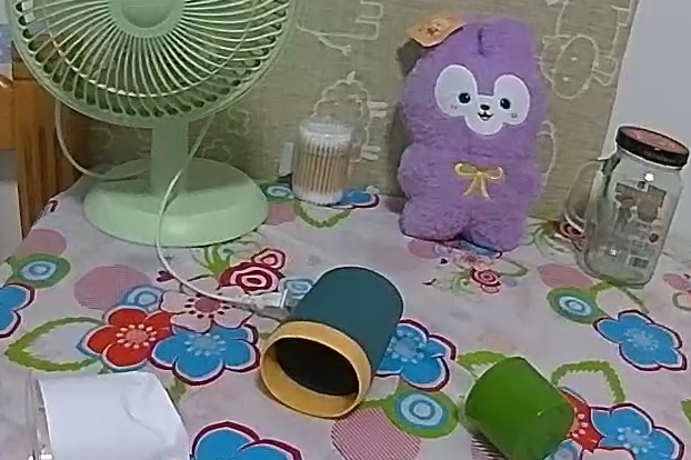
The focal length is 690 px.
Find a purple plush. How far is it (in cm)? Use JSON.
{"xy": [472, 141], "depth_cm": 60.4}
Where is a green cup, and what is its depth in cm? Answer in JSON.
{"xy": [517, 410], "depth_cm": 37.6}
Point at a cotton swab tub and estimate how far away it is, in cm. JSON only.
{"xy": [324, 160], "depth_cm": 67.3}
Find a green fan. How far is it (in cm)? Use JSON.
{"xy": [156, 41], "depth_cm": 45.1}
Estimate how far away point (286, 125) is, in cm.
70.4
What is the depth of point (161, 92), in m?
0.48
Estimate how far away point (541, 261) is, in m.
0.64
